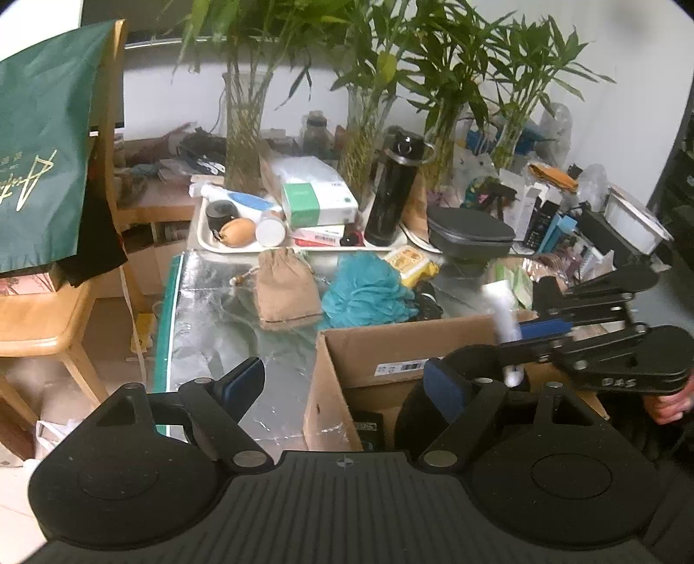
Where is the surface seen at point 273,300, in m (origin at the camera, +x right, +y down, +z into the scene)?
(-0.106, 0.019, 0.473)

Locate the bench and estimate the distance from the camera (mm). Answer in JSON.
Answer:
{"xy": [208, 313], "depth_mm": 452}

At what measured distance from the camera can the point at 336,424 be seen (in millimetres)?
222

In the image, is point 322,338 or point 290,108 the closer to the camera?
point 322,338

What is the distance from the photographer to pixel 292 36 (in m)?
0.45

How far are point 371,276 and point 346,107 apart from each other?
2.988 feet

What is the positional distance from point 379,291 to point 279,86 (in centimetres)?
91.2

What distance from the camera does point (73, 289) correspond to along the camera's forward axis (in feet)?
1.42

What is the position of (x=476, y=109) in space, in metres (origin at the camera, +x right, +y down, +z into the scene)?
(0.342, -0.461, 0.691)

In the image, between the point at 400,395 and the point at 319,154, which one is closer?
the point at 400,395

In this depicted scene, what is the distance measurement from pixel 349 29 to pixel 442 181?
446 millimetres

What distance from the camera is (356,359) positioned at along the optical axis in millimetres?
285

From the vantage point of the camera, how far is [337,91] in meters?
1.02

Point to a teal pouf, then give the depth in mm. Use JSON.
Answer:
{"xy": [369, 290], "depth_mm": 438}

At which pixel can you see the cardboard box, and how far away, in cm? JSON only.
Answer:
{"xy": [390, 347], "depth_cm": 28.8}

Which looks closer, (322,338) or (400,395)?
(322,338)

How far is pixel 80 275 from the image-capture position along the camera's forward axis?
1.469 feet

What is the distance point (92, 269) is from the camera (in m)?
0.48

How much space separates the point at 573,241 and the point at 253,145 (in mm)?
805

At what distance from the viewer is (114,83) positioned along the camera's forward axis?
45.1cm
